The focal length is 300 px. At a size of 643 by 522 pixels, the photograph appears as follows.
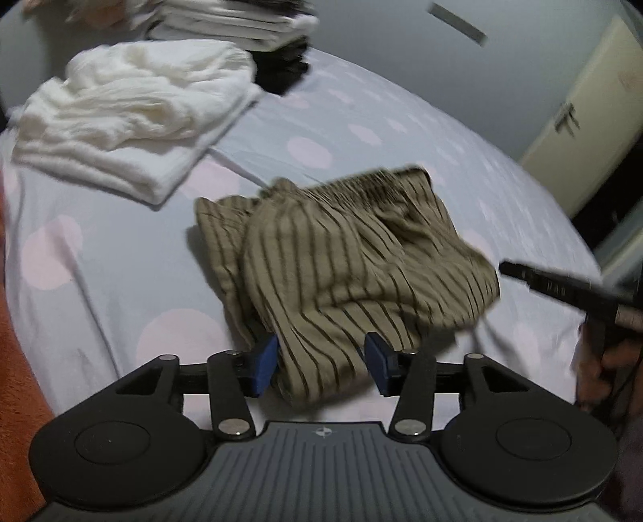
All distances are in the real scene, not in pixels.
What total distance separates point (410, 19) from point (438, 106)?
67.0cm

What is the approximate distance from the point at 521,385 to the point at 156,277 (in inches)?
9.13

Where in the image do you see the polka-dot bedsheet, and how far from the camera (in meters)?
[100,257], 0.189 meters

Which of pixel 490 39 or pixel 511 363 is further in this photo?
pixel 490 39

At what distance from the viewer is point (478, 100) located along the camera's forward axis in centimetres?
168.5

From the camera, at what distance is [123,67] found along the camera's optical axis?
0.817ft

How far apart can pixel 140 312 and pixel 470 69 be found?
226.2 cm

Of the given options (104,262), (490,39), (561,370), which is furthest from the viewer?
(490,39)

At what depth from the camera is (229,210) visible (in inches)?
9.48

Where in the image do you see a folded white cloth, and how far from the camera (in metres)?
[133, 117], 0.219 metres

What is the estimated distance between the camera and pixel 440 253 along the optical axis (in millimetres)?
278

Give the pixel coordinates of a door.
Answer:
[582, 100]

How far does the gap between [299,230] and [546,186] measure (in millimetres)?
2678

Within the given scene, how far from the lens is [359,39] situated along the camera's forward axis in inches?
61.27

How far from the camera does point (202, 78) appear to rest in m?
0.289

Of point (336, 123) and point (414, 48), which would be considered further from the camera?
point (414, 48)

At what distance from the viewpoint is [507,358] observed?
305 millimetres

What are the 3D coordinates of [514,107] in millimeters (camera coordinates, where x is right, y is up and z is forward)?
(1405, 1169, 1635)

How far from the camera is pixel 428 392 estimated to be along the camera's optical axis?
0.239 feet

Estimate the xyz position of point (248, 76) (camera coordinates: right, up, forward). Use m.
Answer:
(-0.109, 0.280, 0.366)
